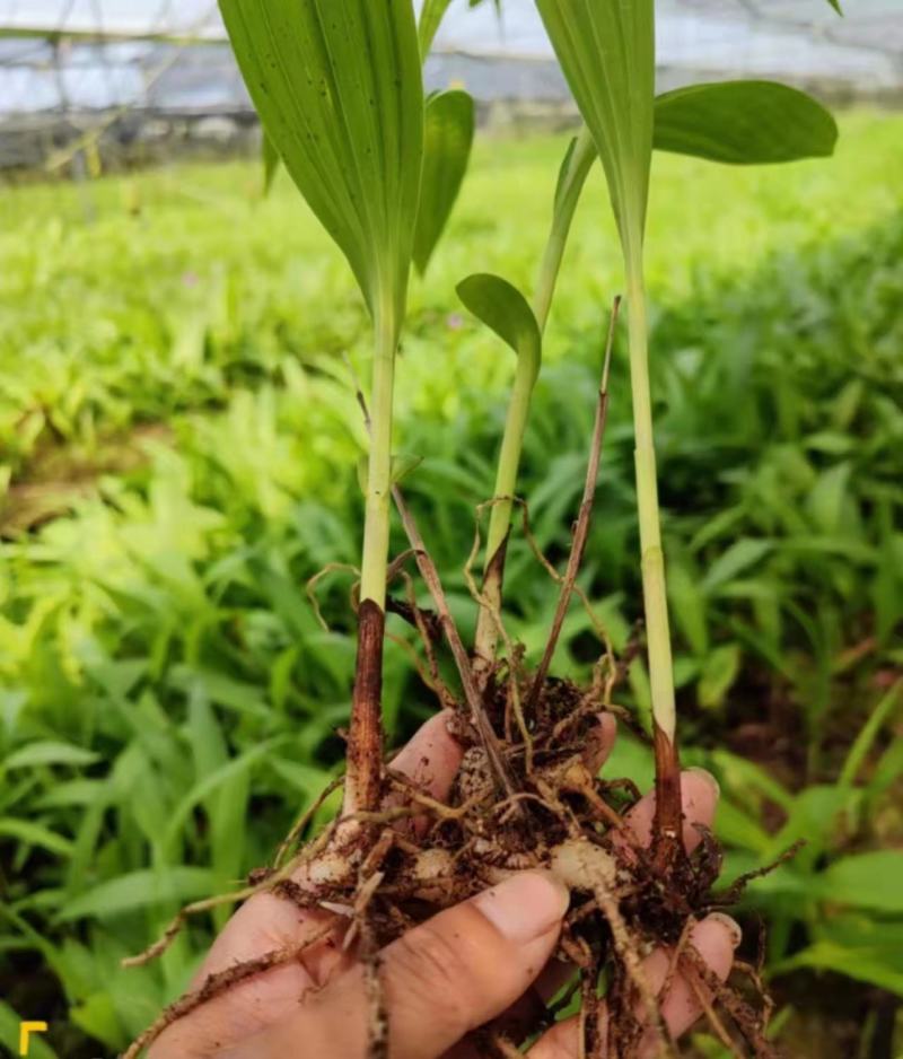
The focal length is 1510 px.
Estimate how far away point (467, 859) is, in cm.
28.9
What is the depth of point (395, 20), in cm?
27.2
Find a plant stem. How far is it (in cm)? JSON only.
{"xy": [652, 574], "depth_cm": 28.9}
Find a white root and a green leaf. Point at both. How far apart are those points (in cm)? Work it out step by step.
White root: pixel (584, 866), depth ≈ 28.4 cm
Green leaf: pixel (743, 122), depth ≈ 32.1 cm
Gap across the image ≈ 15.5 cm
Depth gap = 32.1 - 28.4 = 3.7 cm
Total distance = √(gap across the image² + depth gap²) = √(15.5² + 3.7²) = 15.9 cm
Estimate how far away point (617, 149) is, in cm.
28.8
